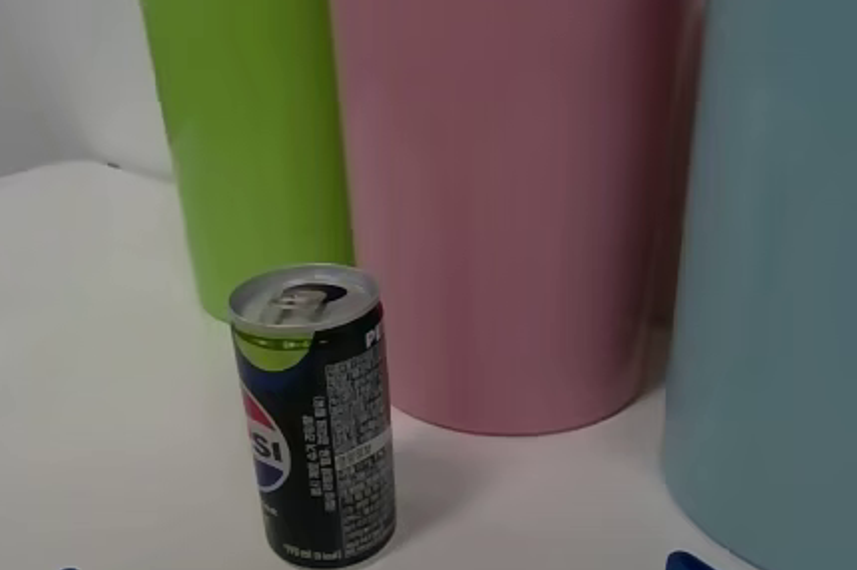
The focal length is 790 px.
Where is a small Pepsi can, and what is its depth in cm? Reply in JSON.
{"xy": [313, 377], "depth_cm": 25.2}
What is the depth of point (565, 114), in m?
0.29
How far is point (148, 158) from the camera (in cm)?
79.9
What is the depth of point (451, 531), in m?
0.31
